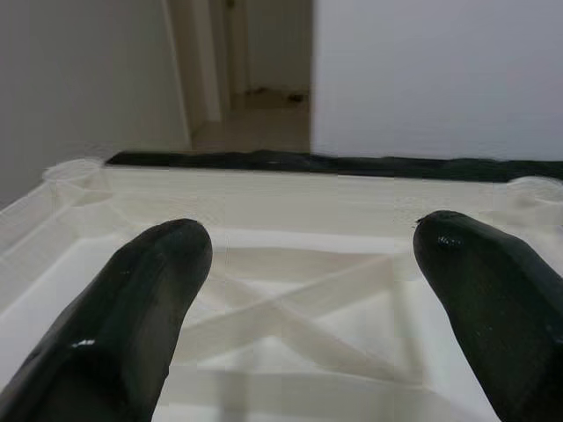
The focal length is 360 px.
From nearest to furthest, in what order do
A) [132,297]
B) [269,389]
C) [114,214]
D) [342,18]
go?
[132,297] < [269,389] < [114,214] < [342,18]

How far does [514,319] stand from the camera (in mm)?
64

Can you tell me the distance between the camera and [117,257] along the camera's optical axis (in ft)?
0.229

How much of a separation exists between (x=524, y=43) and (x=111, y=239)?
437 millimetres

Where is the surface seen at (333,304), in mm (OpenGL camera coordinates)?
(27, -55, -206)

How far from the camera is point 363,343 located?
0.612ft

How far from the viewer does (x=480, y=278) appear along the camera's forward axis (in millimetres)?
73

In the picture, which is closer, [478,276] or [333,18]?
[478,276]

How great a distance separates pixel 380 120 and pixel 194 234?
366 mm

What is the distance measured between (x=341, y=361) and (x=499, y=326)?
122 millimetres

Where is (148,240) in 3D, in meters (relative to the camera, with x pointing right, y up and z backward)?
(-0.029, -0.007, -0.075)

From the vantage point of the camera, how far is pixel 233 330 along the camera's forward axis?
188 millimetres

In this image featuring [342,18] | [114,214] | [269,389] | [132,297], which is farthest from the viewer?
[342,18]

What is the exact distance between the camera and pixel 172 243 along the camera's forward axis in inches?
3.15

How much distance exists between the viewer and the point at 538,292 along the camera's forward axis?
0.201 ft

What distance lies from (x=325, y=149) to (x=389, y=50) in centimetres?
12.7

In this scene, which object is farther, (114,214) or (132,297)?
(114,214)

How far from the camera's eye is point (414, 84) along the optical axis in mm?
394

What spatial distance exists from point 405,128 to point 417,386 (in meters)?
0.316

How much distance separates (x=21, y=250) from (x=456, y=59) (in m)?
0.432

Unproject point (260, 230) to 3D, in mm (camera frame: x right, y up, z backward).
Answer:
(-18, -15, -255)

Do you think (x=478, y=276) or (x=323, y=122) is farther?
(x=323, y=122)

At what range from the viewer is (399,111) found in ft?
1.338
